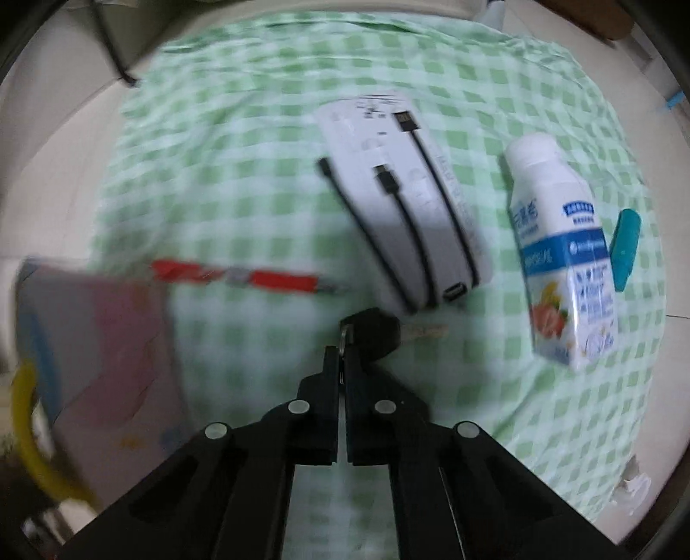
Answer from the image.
Input: depth of the spot at pixel <236, 394>
Output: 16.6cm
Input: Please determine how far apart the spot at pixel <236, 394> and the spot at pixel <287, 224> are.
Output: 12.4cm
Input: distance camera the spot at pixel <418, 419>
Output: 7.3cm
Input: If I'm looking through this camera, how far away is the spot at pixel <273, 348>?
Output: 16.6cm
Input: Quick check: how far is the spot at pixel <382, 446> from the spot at pixel <503, 432>?
Output: 13.9cm
Input: Find the distance between the spot at pixel <503, 432> and the camera.
Output: 14.1cm
Input: What's the camera depth reading for the spot at pixel <287, 224>?
Output: 17.1cm
